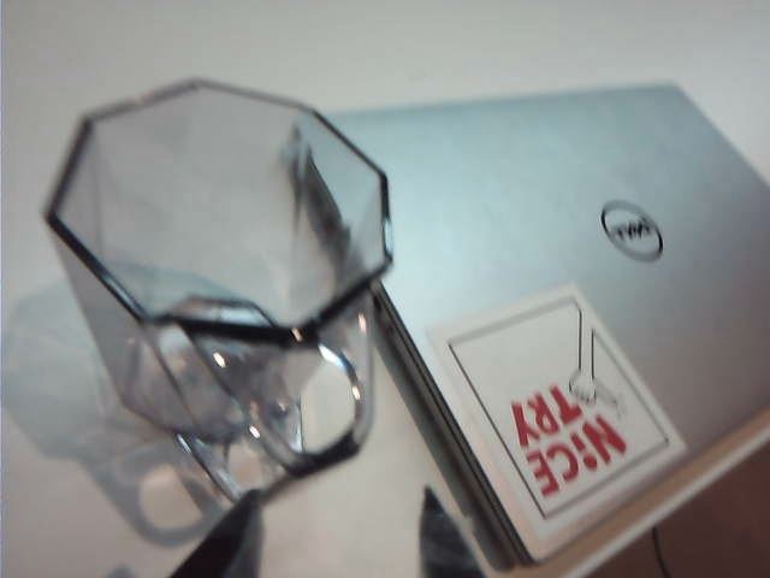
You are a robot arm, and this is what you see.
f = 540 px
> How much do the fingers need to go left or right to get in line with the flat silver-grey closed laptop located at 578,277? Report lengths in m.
Right by 0.099 m.
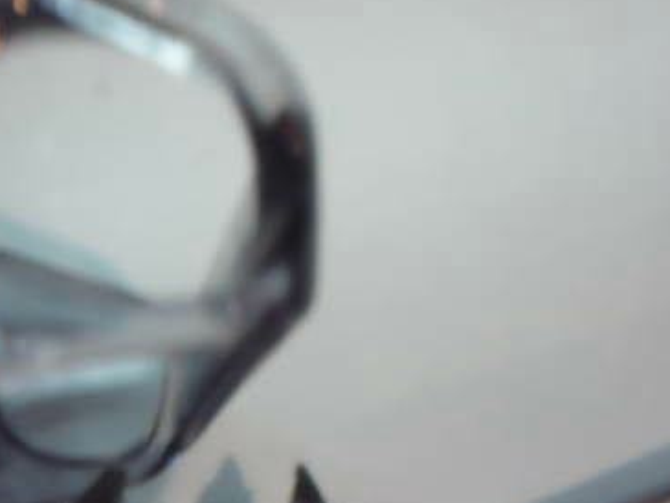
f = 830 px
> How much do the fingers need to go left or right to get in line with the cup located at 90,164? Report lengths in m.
Left by 0.028 m.
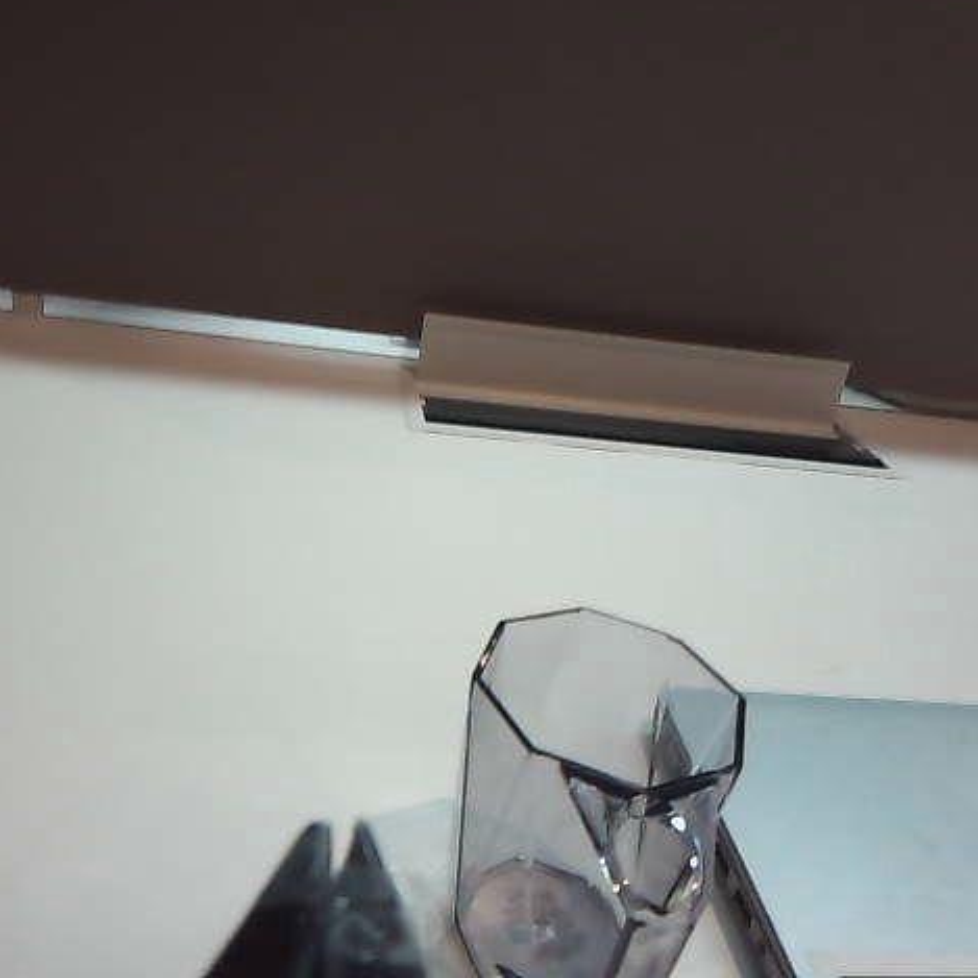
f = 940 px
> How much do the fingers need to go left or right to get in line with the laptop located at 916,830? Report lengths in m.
Right by 0.192 m.
